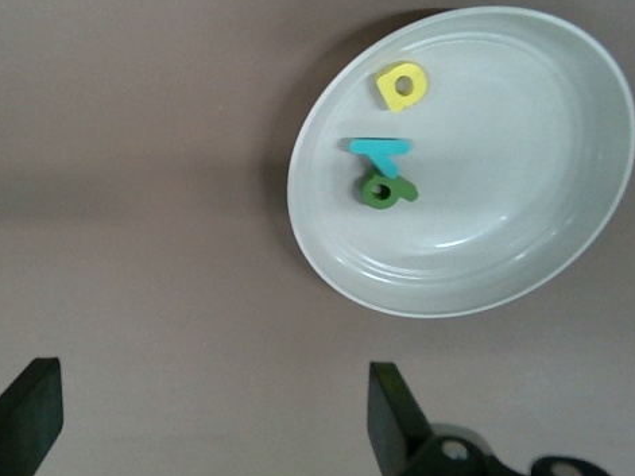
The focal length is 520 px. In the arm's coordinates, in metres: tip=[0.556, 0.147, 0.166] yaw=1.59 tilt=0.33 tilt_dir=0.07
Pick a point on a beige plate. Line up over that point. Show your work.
Beige plate: pixel (575, 248)
Going straight down, the gripper lands at: (227, 162)
Offset right in the picture ≈ 0.216 m
Offset up in the picture ≈ -0.056 m
Picture right, in the arm's axes = (cos(yaw), sin(yaw)) = (cos(1.59), sin(1.59)) = (-0.019, 1.000)
Picture up, in the arm's axes = (-sin(yaw), cos(yaw)) = (-1.000, -0.019)
Move = offset right × picture right + offset up × picture up = 0.216 × (-0.019, 1.000) + (-0.056) × (-1.000, -0.019) = (0.052, 0.217) m
Goal = tip + move = (0.556, 0.147) + (0.052, 0.217) = (0.608, 0.364) m
Distance to move = √(0.052² + 0.217²) = 0.223 m
Lined up already (within 0.02 m)? 0.223 ≥ 0.02, so no
